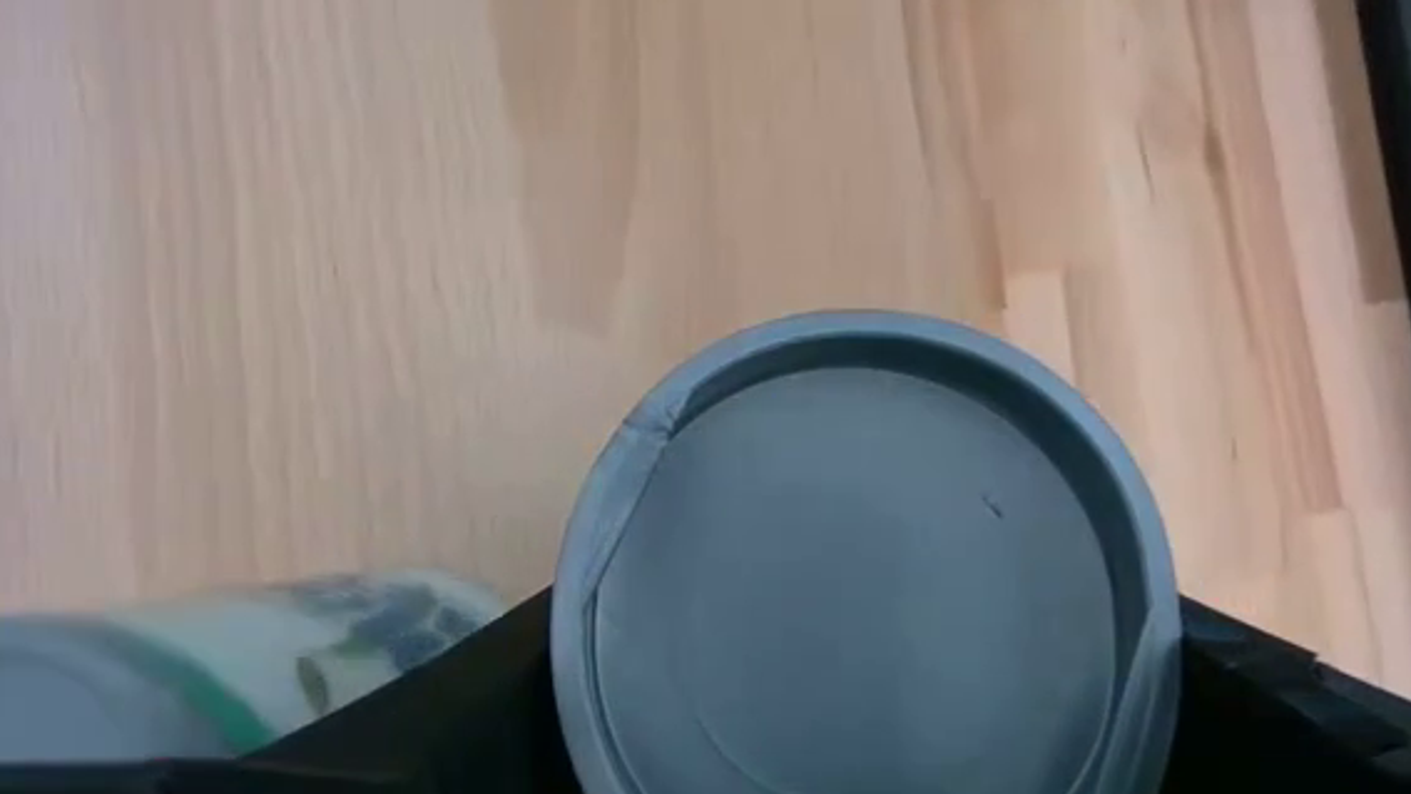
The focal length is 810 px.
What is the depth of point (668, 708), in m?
0.097
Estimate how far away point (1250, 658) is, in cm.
7.6
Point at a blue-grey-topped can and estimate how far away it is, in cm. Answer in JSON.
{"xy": [867, 633], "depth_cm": 10.0}
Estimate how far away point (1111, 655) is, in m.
0.091
